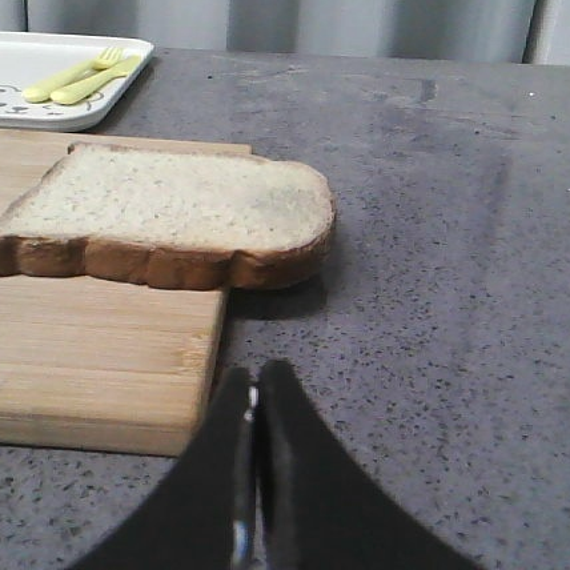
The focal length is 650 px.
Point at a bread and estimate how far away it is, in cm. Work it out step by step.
Pixel: (163, 213)
Endpoints: (10, 203), (333, 226)
Apparent size = sqrt((333 - 10)^2 + (226 - 203)^2) = 324 px
Actual size ≈ 13.9 cm
Depth = focal length * actual size / apparent size = 650 * 13.9 / 324 = 27.9 cm
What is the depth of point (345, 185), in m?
0.401
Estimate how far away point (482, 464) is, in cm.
20.7
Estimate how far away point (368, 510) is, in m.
0.070
